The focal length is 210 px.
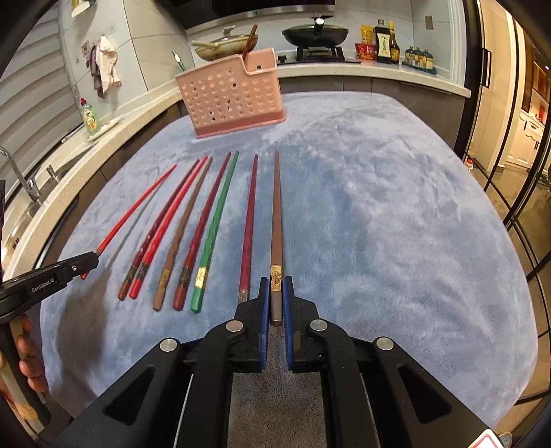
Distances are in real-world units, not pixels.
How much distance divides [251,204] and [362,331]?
157 millimetres

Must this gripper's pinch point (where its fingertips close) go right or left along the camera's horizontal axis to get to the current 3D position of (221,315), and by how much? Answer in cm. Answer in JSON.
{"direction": "left", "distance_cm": 4.2}

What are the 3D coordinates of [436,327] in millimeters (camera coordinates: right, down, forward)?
(112, 67, 107)

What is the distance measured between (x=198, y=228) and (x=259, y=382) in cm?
15.3

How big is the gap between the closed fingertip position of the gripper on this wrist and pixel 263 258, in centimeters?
4.8

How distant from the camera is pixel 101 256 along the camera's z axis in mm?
213

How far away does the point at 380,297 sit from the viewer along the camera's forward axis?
0.13 meters

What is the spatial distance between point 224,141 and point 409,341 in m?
0.38

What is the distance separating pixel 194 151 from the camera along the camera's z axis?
1.130ft

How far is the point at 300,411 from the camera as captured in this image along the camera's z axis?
0.09 metres

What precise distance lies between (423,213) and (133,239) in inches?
12.79

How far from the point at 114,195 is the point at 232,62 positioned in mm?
322

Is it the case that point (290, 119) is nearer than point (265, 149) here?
No

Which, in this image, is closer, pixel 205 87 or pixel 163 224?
pixel 163 224

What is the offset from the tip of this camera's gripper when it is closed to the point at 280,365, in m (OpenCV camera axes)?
(0.001, 0.048, -0.013)

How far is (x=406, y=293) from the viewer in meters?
0.13

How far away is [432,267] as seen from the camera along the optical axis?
0.14 meters

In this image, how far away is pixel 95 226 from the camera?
26.5 centimetres

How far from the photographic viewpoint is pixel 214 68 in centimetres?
27.3

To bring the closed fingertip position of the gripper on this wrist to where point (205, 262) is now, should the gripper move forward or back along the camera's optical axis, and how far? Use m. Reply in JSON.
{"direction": "forward", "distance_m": 0.047}

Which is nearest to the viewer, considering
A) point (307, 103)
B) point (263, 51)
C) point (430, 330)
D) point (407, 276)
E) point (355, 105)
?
point (430, 330)

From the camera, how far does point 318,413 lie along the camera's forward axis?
3.58 inches

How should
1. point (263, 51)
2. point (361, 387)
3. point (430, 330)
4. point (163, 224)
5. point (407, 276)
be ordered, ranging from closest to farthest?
1. point (361, 387)
2. point (430, 330)
3. point (407, 276)
4. point (163, 224)
5. point (263, 51)

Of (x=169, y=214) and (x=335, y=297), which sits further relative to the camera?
(x=169, y=214)

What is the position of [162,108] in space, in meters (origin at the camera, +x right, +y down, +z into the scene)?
(-0.427, -0.459, 0.614)

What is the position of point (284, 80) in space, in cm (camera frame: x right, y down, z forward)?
(3.1, -57.4, 66.5)

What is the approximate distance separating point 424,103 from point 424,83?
104 mm
